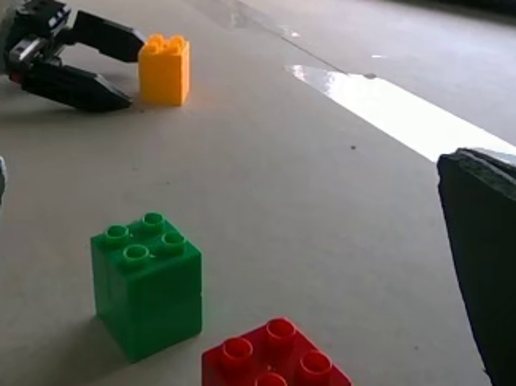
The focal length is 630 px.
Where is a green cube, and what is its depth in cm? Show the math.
Location: (145, 285)
Opposite edges: (143, 215), (153, 353)
Apparent size = √((153 − 143)² + (353 − 215)²) = 138 px
True size ≈ 5.0 cm
Depth = focal length × true size / apparent size = 630 × 5.0 / 138 = 22.8 cm
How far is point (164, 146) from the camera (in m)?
0.373
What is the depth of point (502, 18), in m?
0.601
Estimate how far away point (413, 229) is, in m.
0.287
